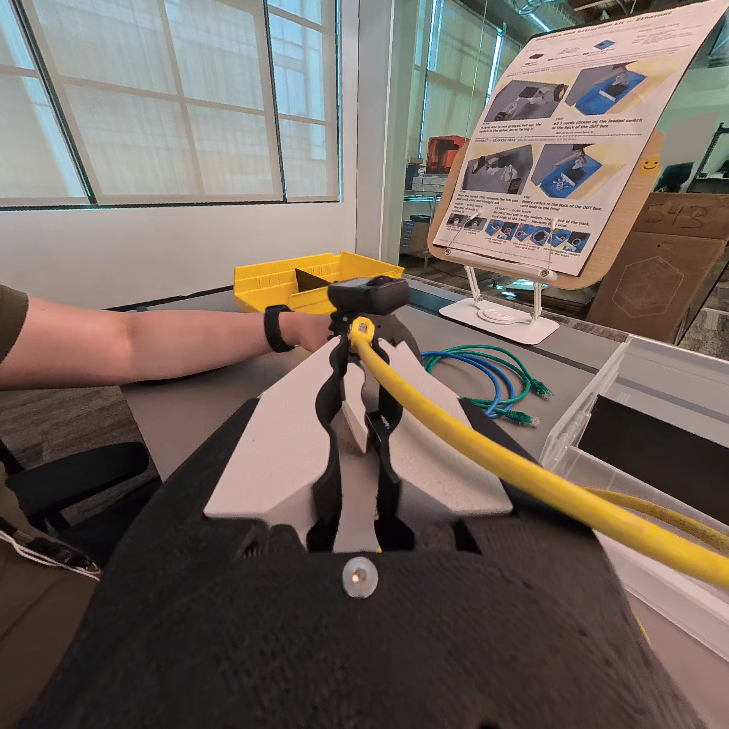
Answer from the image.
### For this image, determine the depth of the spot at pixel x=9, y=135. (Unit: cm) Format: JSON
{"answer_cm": 181.7}

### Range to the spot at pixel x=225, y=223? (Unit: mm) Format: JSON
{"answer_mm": 2747}

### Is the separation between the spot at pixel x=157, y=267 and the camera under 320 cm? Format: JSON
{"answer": true}

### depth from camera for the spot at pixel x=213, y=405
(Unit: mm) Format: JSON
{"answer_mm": 411}

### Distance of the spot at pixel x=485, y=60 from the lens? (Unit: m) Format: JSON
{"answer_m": 4.267}

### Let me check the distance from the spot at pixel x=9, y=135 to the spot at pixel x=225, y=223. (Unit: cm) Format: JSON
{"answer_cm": 126.9}

